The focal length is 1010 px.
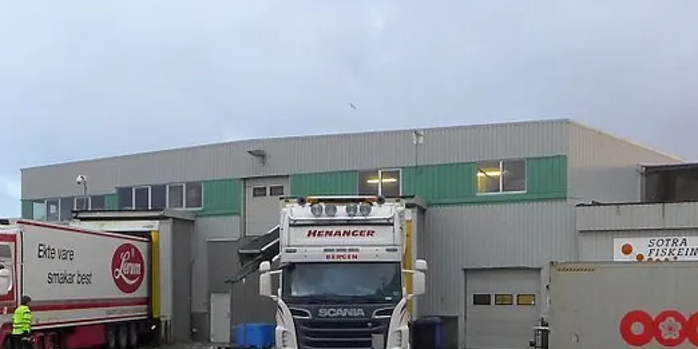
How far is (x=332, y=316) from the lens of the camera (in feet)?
54.8

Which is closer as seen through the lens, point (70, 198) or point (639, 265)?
point (639, 265)

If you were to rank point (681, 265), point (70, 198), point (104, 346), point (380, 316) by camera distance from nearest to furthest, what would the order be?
point (380, 316)
point (681, 265)
point (104, 346)
point (70, 198)

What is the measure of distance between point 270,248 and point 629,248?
408 inches

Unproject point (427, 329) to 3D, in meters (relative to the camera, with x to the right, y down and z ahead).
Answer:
(2.31, 4.58, 29.71)

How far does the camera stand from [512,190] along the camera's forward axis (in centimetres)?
3149

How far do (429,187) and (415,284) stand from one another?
51.6 ft

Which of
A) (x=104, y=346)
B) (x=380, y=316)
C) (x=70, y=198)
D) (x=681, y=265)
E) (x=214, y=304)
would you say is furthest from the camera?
(x=70, y=198)

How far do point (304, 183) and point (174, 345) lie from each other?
708cm

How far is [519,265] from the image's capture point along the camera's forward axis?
1221 inches

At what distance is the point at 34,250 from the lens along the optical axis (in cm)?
2490

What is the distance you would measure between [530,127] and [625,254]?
16.2 feet

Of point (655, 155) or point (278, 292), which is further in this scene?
point (655, 155)

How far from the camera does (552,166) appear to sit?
3066cm

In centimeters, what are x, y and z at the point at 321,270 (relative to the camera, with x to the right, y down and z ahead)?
(-47, 166, 1737)

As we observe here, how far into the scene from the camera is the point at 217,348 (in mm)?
32272

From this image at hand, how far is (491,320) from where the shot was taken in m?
31.3

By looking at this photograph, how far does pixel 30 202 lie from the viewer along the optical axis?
44146mm

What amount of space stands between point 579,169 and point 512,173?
2036 millimetres

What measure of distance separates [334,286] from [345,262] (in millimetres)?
464

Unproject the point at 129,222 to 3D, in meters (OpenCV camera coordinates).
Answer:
(-7.49, 1.65, 34.54)

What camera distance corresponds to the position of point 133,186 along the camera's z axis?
131ft
